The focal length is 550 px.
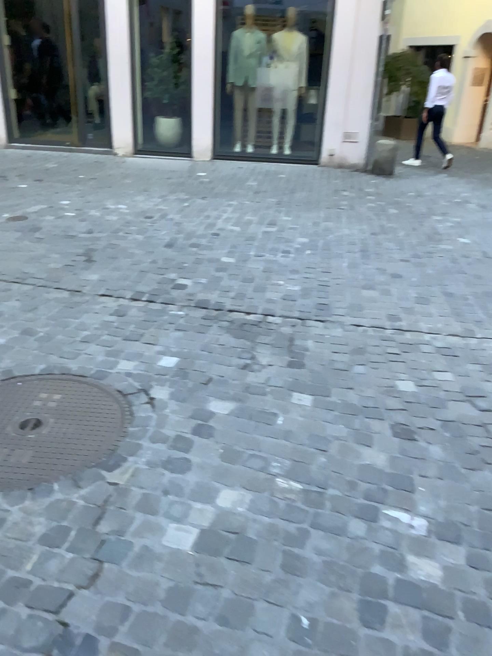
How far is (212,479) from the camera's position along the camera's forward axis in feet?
6.24

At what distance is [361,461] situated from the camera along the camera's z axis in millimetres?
2029

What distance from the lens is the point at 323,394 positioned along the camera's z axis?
2.45 m

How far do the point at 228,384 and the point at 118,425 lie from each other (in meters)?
0.55

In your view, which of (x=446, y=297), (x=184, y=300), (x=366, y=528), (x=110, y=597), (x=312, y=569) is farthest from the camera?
(x=446, y=297)

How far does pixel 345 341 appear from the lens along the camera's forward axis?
2971 mm

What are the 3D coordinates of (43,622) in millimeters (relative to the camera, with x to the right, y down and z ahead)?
(-501, 750, 1359)

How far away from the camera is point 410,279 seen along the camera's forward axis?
12.8 ft

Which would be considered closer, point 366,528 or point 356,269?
point 366,528

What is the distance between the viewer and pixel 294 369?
2.65 metres

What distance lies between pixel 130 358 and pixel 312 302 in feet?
4.25

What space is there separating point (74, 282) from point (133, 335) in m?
0.92

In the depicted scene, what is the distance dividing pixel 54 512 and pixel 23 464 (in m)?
0.29

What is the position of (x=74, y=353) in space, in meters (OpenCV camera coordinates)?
(-0.84, 0.16, 2.68)

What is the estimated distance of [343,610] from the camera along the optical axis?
1.44 metres

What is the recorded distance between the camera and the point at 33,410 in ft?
7.28

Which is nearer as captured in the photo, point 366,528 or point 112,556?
point 112,556

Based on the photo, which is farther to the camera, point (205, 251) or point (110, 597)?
point (205, 251)

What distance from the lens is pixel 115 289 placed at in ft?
11.4

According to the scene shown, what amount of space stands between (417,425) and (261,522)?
2.88 ft

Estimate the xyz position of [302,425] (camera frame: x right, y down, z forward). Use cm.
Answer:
(23, 42, 222)

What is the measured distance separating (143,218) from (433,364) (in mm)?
3051

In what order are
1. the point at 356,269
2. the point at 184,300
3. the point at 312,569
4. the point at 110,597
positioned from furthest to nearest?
the point at 356,269, the point at 184,300, the point at 312,569, the point at 110,597
